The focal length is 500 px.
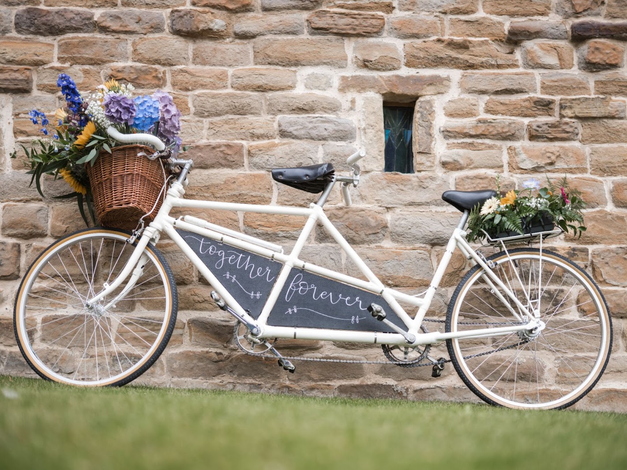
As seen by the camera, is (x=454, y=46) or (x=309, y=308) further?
(x=454, y=46)

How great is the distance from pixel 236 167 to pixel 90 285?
106 centimetres

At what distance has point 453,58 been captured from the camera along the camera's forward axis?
3.11 metres

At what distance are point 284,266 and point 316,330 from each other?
36 cm

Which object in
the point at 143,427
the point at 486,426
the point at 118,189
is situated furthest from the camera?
the point at 118,189

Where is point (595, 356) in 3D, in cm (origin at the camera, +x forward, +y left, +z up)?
(294, -167, -72)

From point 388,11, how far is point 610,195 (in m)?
1.79

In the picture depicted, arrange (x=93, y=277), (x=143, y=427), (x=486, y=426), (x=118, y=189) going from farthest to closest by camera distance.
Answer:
(x=93, y=277) → (x=118, y=189) → (x=486, y=426) → (x=143, y=427)

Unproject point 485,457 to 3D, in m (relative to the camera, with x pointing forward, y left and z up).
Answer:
(1.41, -0.49, -0.63)

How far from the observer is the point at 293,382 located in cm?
289

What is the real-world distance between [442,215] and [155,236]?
1.66m

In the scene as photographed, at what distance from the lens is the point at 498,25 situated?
123 inches

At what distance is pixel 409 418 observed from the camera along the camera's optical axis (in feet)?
6.19

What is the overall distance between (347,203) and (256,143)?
2.46 ft

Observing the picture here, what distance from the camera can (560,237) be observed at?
9.96 ft

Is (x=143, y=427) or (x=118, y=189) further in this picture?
(x=118, y=189)

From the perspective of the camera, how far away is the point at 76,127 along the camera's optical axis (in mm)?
2587

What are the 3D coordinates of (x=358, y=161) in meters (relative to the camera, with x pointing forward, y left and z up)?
(2.85, -0.25, 0.42)

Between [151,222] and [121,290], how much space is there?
676 mm

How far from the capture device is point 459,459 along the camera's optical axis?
137cm

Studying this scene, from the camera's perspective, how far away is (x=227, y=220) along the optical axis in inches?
118

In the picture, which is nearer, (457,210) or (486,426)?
(486,426)

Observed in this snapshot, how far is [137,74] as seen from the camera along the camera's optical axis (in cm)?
307
